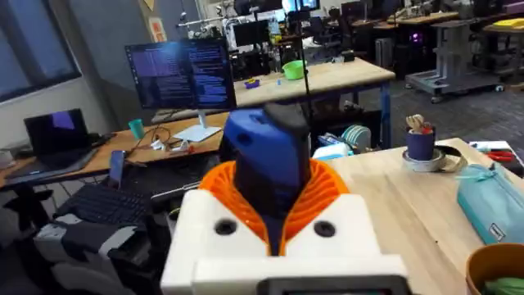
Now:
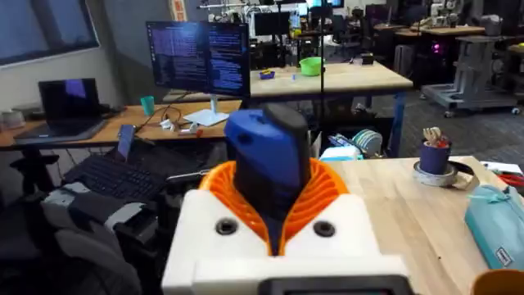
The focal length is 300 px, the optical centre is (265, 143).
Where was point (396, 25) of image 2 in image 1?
[373, 20]
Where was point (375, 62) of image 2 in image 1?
[356, 58]
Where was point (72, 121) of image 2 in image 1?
[62, 154]
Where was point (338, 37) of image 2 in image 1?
[318, 38]
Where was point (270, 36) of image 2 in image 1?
[251, 45]
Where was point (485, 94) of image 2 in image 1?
[468, 76]
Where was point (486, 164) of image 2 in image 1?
[475, 144]
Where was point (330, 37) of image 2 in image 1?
[310, 39]
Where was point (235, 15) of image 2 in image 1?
[214, 29]
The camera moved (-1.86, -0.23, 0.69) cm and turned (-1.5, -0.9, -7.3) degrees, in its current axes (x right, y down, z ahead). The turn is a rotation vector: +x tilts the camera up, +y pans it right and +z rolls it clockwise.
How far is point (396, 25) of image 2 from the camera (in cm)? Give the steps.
In image 1: (373, 20)
Lens distortion: small
Without the rotation = (373, 20) rotated by (1.5, 0.9, 7.3) degrees = (395, 25)
Disparity in x = 395 - 396 = -1 px, too small to triangulate
Depth: about 481.2 cm
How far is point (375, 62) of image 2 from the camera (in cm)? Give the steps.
In image 1: (356, 58)
Lens distortion: small
Without the rotation = (356, 58) rotated by (1.5, 0.9, 7.3) degrees = (373, 62)
Disparity in x = 373 - 375 = -2 px, too small to triangulate
Depth: about 272.7 cm
